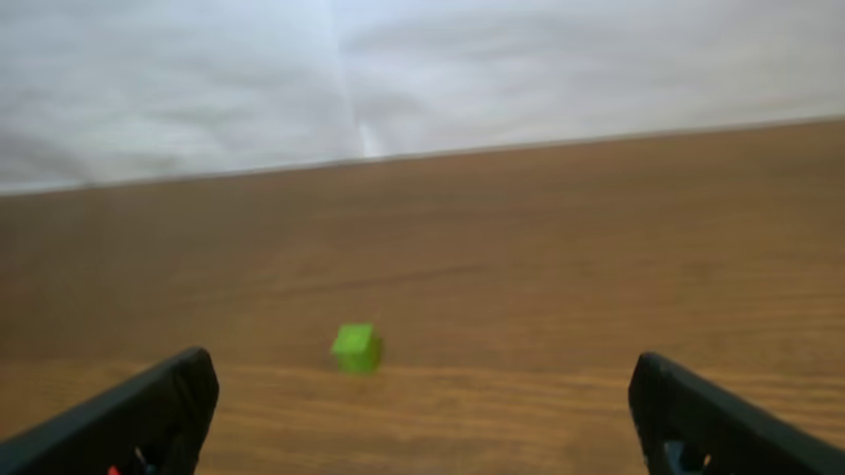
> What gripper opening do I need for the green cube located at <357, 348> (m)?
roughly 0.037 metres
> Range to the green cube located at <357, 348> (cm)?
roughly 32.5 centimetres
